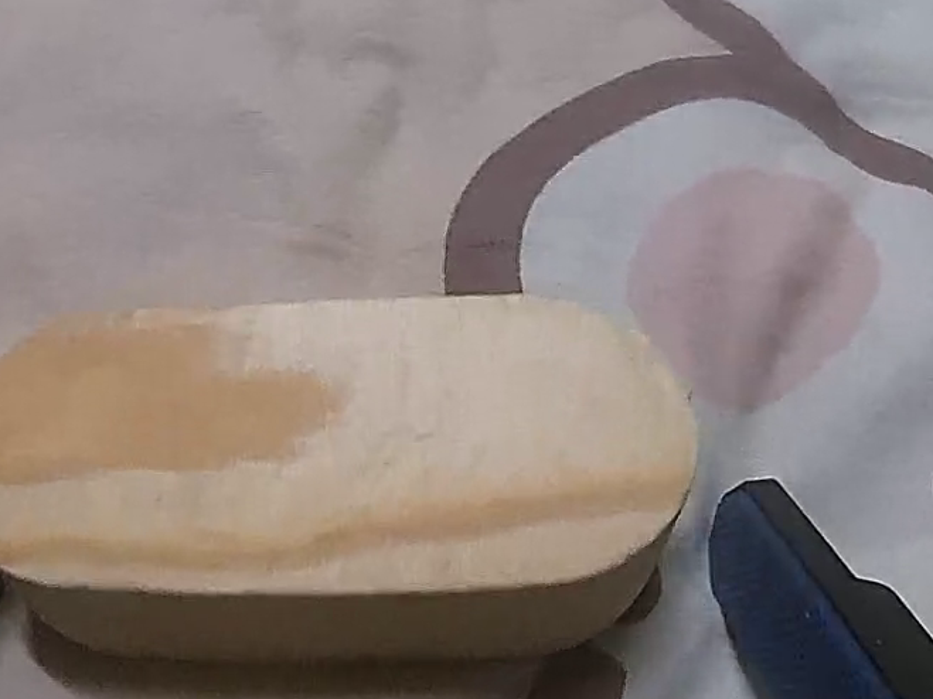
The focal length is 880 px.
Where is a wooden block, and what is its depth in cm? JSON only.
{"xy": [322, 452], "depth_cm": 8.7}
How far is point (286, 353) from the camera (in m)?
0.095
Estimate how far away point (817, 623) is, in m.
0.074
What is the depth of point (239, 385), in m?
0.093
